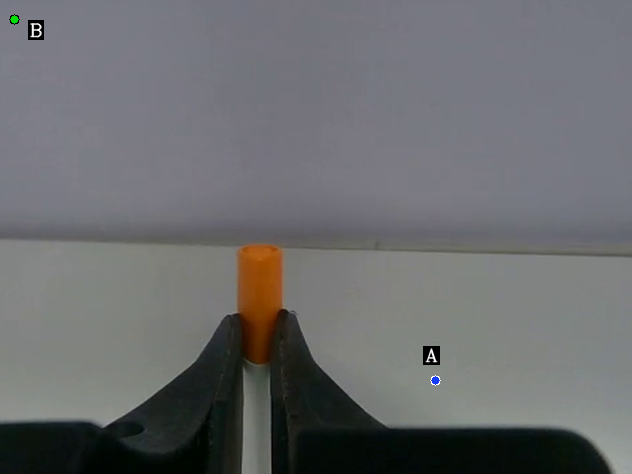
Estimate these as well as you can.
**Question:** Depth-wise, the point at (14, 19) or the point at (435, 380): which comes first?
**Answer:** The point at (14, 19)

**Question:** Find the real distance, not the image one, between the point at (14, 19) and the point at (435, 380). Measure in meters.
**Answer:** 0.330 m

